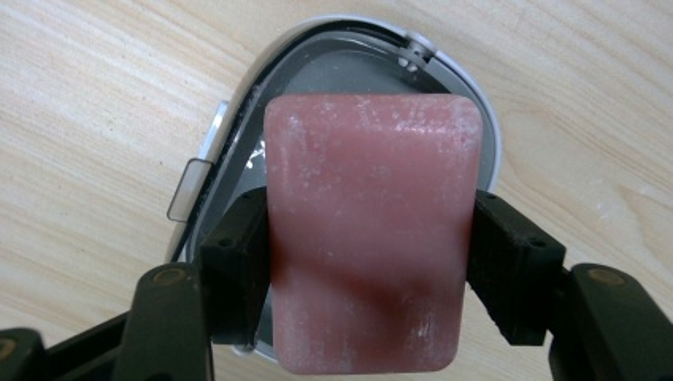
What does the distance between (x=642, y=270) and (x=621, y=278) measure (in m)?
0.156

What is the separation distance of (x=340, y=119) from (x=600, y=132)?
0.464 feet

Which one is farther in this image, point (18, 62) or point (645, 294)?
point (18, 62)

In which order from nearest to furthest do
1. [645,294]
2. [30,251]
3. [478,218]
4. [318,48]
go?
[645,294]
[478,218]
[318,48]
[30,251]

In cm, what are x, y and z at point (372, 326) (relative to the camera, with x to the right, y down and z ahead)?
(0.9, 3.5, 8.7)

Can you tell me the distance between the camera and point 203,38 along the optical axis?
143 mm

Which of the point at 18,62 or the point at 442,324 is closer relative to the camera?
the point at 442,324

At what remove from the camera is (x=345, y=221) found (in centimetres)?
8.1

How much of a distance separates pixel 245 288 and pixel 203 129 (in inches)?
4.15

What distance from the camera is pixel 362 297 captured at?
0.281 ft

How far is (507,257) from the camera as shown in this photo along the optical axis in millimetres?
74

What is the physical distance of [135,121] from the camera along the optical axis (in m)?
0.155

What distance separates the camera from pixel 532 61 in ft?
0.471

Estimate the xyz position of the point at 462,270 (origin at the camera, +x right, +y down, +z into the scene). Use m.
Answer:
(0.032, 0.020, 0.087)

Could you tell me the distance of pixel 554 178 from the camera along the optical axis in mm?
162

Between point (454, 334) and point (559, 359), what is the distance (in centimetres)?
2.6

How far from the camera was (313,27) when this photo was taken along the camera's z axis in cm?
12.3

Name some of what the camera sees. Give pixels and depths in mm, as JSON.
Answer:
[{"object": "pink soap bar", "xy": [373, 238], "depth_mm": 82}]
